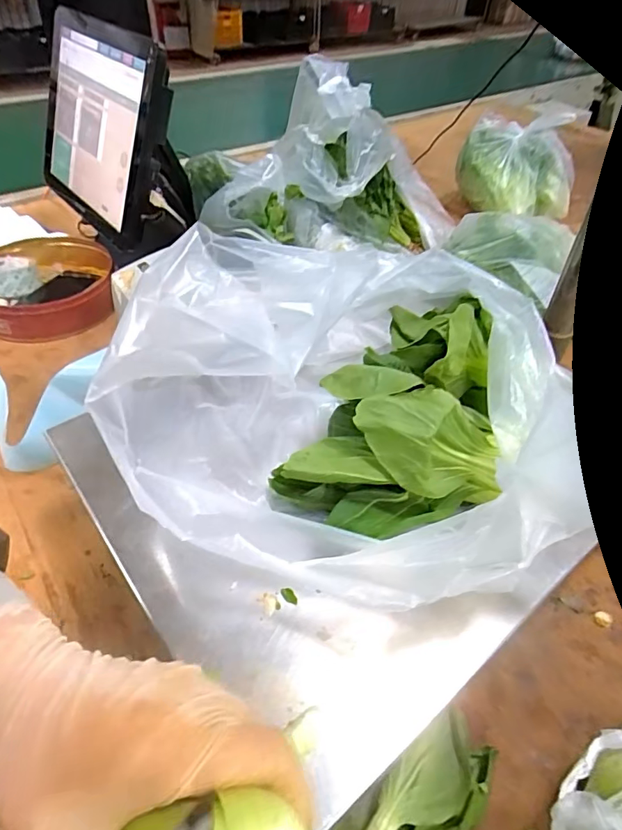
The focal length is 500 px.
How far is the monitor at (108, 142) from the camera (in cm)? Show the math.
Opposite edges: (118, 27), (103, 237)
Physical size ≈ 35.1 cm
Size in the image = √((118 - 103)² + (237 - 27)²) = 211 px
Depth = focal length · physical size / size in the image = 500 · 35.1 / 211 = 83.2 cm
